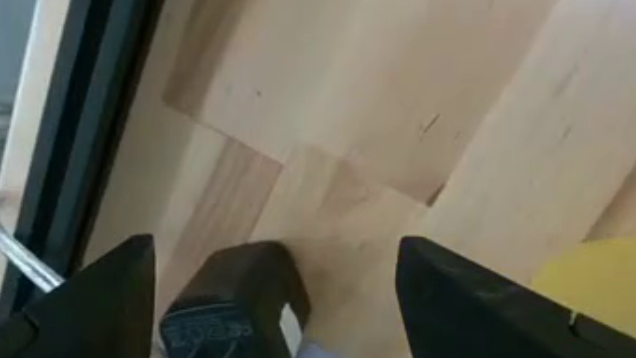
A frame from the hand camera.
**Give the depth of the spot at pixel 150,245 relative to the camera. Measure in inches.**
3.9

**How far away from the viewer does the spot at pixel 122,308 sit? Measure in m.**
0.079

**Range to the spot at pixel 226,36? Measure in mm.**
173

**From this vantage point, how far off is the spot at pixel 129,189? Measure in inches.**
7.9

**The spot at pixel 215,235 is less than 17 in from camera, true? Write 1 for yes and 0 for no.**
1

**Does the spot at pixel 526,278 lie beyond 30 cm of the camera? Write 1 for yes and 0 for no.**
0

